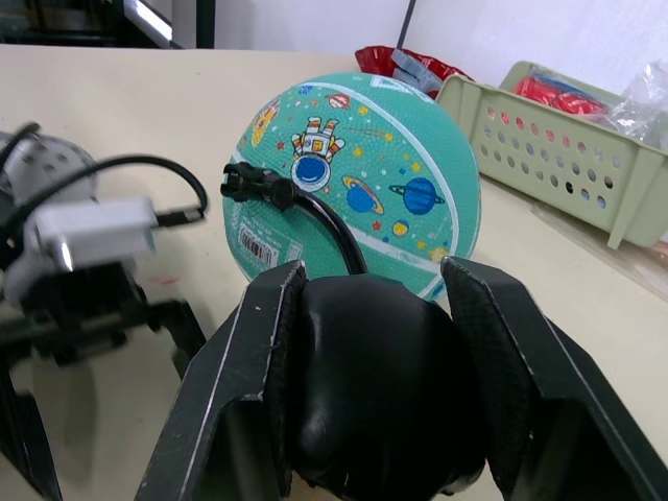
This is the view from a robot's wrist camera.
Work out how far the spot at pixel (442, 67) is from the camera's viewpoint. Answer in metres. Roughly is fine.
0.80 metres.

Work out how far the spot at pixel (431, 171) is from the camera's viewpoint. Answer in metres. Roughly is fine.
0.21 metres.

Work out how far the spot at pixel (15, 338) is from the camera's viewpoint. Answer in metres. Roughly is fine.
0.18 metres.

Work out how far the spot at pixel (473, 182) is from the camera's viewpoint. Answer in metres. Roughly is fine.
0.23 metres.

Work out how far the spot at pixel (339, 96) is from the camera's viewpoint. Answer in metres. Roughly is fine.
0.22 metres.

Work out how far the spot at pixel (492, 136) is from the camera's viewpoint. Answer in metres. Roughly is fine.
0.50 metres.

